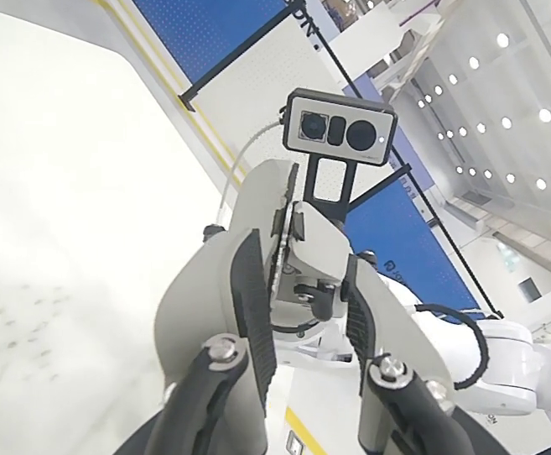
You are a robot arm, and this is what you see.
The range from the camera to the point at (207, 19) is 10.1 feet.
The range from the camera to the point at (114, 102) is 2.0 feet.
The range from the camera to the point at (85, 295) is 1.2 feet.
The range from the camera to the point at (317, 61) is 9.8 feet.
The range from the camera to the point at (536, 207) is 22.5 feet.
